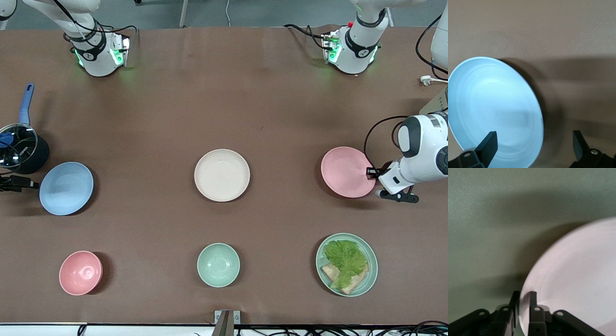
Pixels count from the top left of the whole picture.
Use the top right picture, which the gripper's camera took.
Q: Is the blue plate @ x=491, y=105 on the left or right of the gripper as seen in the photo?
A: left
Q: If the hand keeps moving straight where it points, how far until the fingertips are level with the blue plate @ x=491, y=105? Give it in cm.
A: 8.3 centimetres
